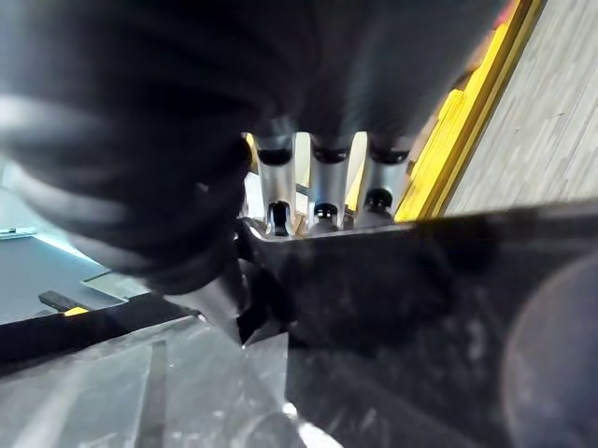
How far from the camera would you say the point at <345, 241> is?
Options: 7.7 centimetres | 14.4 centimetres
7.7 centimetres
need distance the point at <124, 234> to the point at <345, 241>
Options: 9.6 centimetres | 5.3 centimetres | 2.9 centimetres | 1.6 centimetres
5.3 centimetres
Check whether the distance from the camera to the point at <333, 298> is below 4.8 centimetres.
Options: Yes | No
No
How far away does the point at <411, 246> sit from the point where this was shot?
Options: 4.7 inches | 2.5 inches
2.5 inches
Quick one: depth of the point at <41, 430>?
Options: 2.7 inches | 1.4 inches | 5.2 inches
5.2 inches
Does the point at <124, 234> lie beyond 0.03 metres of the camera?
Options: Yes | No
Yes
